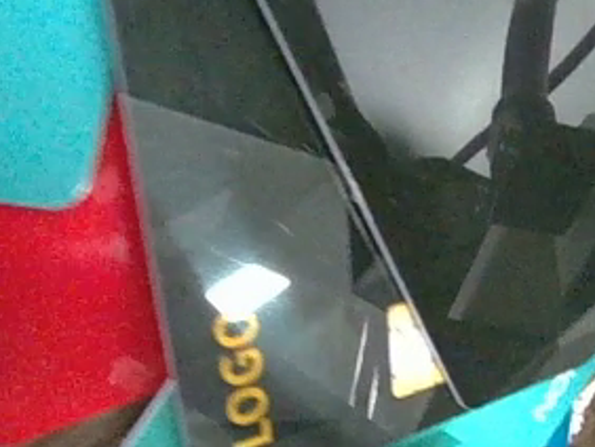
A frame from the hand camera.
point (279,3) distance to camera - 71 millimetres
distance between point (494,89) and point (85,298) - 45 millimetres
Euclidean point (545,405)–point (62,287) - 64 millimetres
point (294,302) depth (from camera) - 81 millimetres
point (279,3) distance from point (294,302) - 28 millimetres
